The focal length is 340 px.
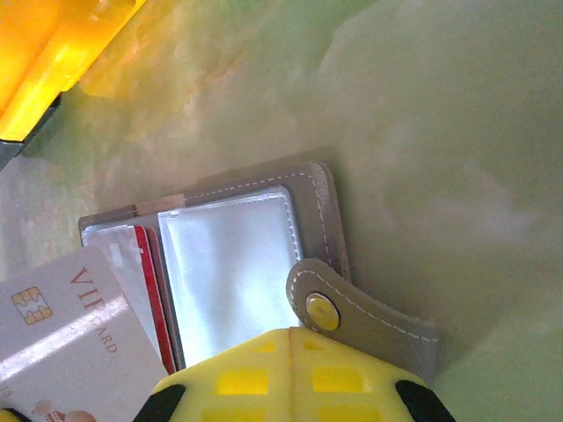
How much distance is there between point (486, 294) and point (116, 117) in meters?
0.158

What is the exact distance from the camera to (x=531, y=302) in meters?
0.064

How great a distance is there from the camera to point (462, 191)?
0.227ft

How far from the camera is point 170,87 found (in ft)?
0.416

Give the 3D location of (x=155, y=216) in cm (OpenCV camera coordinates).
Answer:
(-5.1, 0.2, 13.7)

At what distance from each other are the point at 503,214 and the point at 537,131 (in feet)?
0.052

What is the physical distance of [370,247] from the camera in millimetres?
84

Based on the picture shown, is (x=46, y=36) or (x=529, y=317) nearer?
(x=529, y=317)

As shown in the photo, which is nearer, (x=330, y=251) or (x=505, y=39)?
(x=505, y=39)

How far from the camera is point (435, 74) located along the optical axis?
0.229 ft

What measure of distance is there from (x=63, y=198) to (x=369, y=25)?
0.683 feet

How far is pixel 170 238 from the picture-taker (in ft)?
0.417

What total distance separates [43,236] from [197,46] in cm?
21.2

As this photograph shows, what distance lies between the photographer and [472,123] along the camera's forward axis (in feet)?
0.219

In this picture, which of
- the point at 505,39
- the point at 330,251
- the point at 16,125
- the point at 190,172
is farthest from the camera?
the point at 16,125

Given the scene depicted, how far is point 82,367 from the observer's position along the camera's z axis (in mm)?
127

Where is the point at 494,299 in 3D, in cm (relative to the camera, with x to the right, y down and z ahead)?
(4.2, 1.8, 6.8)

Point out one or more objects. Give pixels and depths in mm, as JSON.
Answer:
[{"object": "thin light card", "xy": [62, 334], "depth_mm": 125}]
